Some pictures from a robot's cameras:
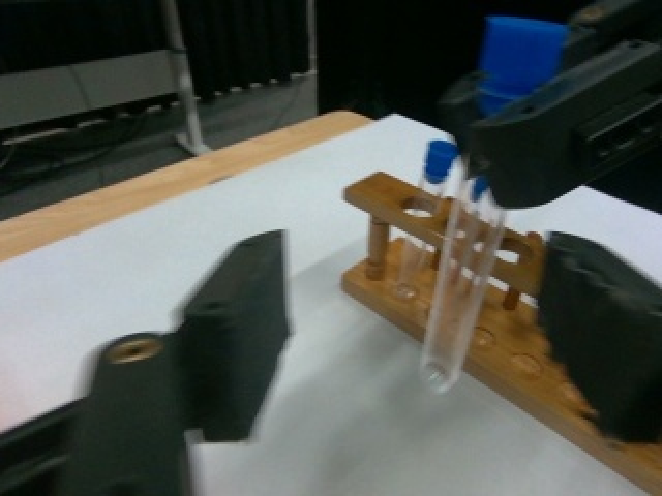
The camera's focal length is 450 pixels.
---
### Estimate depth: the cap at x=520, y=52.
4 in

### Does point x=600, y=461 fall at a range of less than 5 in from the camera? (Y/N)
N

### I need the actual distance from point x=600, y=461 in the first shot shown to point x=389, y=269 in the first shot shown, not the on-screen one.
7 in

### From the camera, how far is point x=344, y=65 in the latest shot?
56 in

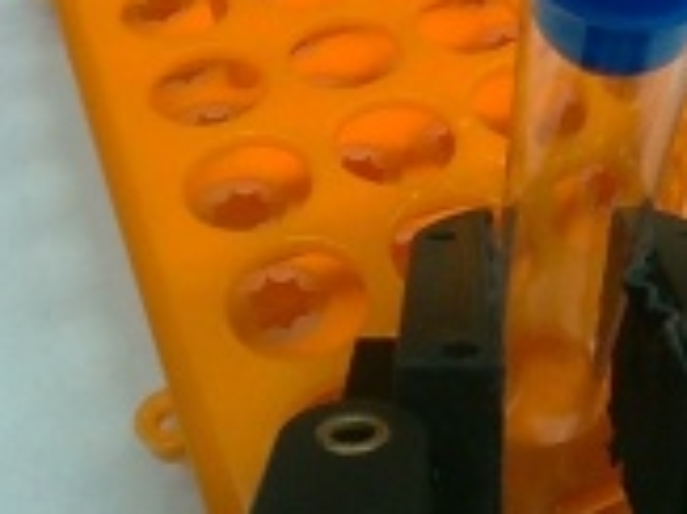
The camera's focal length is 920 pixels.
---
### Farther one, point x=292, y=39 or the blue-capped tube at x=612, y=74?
point x=292, y=39

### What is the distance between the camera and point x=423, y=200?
5 in

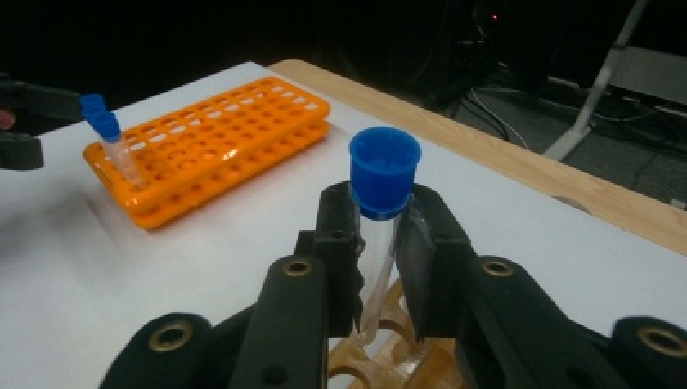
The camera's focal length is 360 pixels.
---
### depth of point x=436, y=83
63 in

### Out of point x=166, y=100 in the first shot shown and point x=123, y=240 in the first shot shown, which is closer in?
point x=123, y=240 in the first shot shown

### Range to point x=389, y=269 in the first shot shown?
13 in

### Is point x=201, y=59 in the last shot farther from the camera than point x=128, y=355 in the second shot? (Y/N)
Y

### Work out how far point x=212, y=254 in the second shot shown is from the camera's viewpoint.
5 in

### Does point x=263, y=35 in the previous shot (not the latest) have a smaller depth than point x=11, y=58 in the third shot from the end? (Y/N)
Y

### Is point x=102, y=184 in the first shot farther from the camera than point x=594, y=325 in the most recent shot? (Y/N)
Y

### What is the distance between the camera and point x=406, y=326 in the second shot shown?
3 in

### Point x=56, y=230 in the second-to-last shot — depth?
8 in

